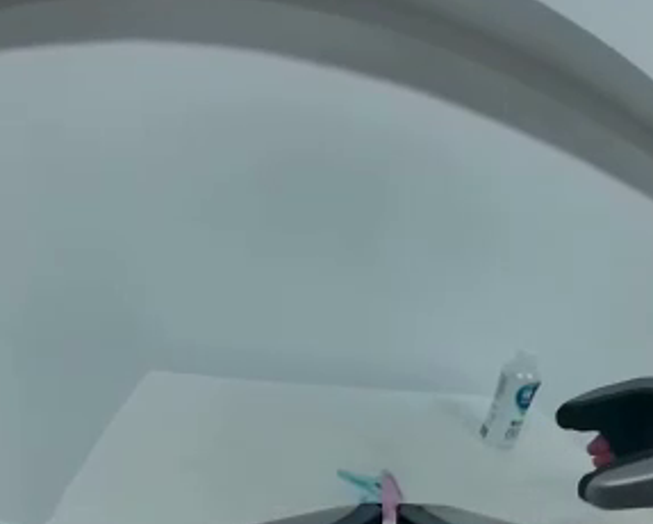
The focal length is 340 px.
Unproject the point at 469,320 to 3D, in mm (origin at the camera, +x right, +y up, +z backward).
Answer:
(295, -114, -659)

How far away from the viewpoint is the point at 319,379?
2.135 ft

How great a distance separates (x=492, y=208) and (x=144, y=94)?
67.0 cm

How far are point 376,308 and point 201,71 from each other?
53.0cm

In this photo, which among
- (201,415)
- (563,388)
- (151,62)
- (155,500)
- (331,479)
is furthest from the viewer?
(563,388)

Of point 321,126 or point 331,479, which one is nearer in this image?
point 331,479

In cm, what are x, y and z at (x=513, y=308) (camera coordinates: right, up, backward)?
(39.6, -8.8, -65.8)

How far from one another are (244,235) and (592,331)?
0.820 m

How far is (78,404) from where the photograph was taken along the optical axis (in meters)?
0.654

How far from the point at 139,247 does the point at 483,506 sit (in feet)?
2.298

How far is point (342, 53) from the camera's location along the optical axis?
58.8 centimetres

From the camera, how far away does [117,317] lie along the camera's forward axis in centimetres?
63.4

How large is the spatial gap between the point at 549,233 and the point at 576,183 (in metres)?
0.129

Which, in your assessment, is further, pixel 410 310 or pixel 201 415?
pixel 410 310

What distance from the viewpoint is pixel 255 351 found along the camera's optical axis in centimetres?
64.9

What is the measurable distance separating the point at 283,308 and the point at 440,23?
1.985 feet

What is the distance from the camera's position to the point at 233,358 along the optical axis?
649 mm

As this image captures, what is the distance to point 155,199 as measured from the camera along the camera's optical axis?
611 mm

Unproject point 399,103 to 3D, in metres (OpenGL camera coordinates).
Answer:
(0.121, 0.287, -0.601)

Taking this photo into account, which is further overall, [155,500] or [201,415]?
[201,415]

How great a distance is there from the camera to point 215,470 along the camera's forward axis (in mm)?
373

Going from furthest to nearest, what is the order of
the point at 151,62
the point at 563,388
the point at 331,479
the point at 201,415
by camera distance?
the point at 563,388
the point at 151,62
the point at 201,415
the point at 331,479

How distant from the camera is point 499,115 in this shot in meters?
0.604
